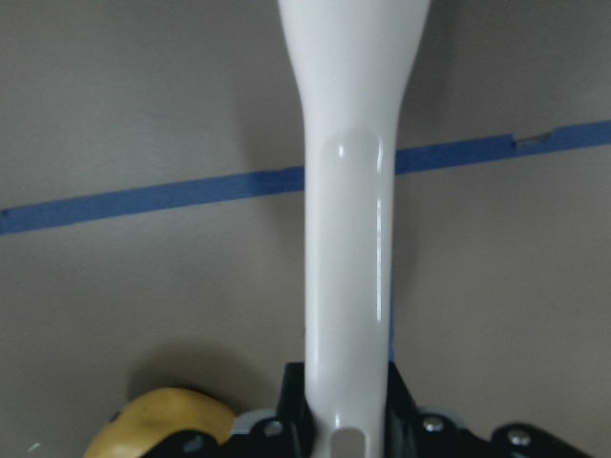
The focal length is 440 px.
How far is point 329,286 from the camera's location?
0.396 ft

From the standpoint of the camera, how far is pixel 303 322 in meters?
0.201

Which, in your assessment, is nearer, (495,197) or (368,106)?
(368,106)

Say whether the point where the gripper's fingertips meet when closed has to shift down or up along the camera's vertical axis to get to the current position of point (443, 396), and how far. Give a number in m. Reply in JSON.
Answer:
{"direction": "down", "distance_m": 0.029}

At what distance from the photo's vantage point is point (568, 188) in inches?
7.20

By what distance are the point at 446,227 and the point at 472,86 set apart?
57mm

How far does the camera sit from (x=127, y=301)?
18.7cm

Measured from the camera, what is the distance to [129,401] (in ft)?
0.697

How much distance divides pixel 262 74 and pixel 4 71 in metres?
0.083

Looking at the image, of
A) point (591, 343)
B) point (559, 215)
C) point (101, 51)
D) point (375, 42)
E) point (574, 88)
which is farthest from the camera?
point (591, 343)

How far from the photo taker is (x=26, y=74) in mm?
143

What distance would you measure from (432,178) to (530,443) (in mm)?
101

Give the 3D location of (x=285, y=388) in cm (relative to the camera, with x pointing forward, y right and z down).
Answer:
(13.7, -0.6, 4.9)

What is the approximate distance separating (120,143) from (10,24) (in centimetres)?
4.7

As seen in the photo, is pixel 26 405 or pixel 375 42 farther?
pixel 26 405

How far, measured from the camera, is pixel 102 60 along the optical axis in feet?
0.472

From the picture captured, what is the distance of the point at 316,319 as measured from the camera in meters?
0.124

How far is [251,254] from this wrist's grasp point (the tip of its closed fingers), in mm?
63

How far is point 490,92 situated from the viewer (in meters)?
0.161

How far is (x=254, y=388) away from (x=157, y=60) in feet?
0.502

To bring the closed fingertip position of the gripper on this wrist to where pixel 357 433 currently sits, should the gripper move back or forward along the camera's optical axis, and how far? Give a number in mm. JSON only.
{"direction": "back", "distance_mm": 34}

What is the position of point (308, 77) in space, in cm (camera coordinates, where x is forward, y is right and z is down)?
(11.6, 0.1, -4.0)

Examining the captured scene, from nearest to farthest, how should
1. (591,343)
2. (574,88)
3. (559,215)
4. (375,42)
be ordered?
(375,42) → (574,88) → (559,215) → (591,343)

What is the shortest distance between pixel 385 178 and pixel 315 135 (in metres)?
0.022

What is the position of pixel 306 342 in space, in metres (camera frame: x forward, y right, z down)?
(0.129, 0.000, 0.032)

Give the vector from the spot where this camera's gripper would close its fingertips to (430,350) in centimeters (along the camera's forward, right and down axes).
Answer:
(5.6, 4.8, 0.1)

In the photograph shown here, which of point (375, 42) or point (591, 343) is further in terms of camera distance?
point (591, 343)
